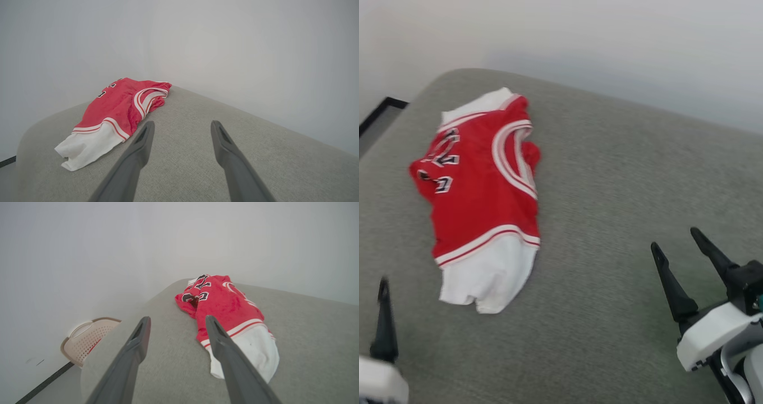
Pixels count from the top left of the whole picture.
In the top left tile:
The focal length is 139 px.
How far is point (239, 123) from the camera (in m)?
0.330
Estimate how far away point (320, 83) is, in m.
0.366
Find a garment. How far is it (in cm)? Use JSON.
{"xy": [114, 115], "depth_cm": 28.8}
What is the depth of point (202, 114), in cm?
36.4
